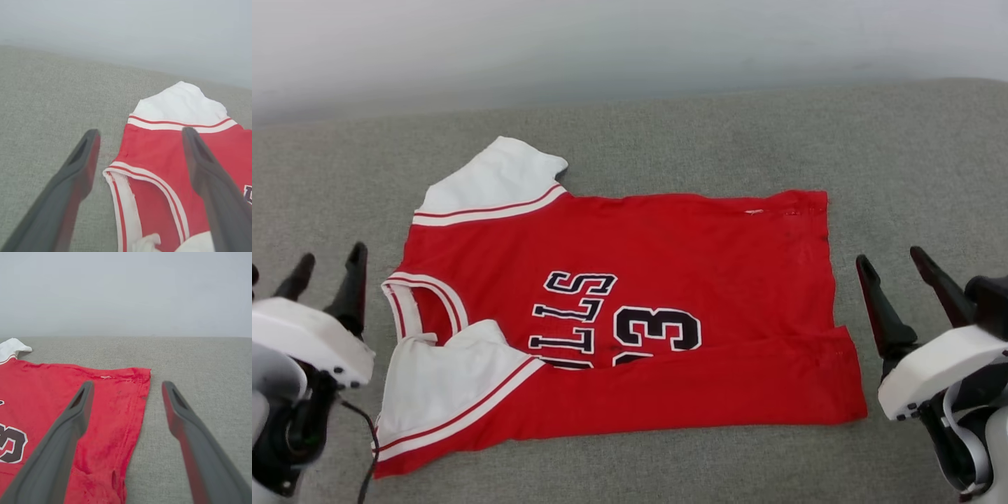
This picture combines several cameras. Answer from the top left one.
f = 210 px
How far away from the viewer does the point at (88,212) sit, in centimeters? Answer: around 21.0 centimeters
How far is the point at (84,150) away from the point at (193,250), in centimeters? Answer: around 15.9 centimeters
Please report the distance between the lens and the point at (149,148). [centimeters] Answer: around 26.4 centimeters
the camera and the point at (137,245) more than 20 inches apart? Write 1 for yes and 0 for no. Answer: 0
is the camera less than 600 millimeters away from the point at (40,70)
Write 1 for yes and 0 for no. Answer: 1
